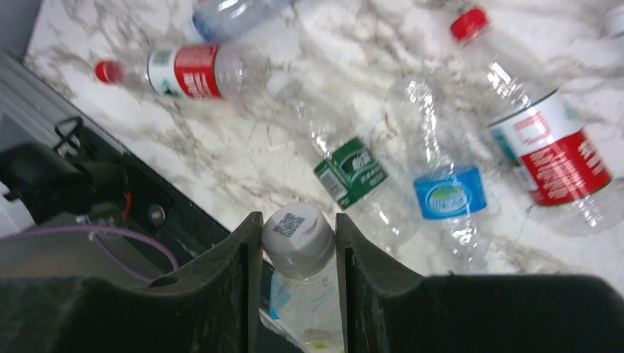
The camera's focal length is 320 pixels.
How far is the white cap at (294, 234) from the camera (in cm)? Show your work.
Actual span ≈ 3.1 cm
Edges: (280, 210), (317, 272)
Span in pixels = sqrt((317 - 280)^2 + (272 - 210)^2) = 72 px
Distance = focal length * actual span / span in pixels = 320 * 3.1 / 72 = 13.8 cm
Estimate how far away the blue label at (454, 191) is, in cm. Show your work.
Actual span ≈ 5.9 cm
Edges: (418, 200), (481, 185)
Span in pixels = sqrt((481 - 418)^2 + (200 - 185)^2) = 65 px
Distance = focal length * actual span / span in pixels = 320 * 5.9 / 65 = 29.0 cm
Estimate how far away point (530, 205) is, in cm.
33.6
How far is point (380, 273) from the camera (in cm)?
7.7
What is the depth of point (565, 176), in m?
0.269
